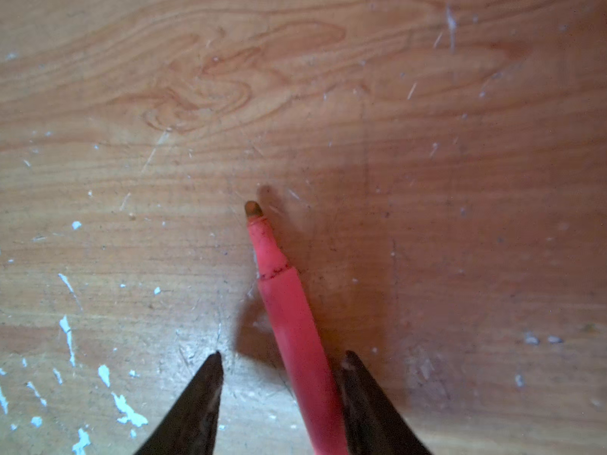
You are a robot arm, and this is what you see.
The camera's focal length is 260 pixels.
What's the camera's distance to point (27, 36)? 3.9 inches
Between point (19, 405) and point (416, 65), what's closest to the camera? point (416, 65)
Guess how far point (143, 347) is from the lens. 4.3 inches
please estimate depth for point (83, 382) 4.5 inches
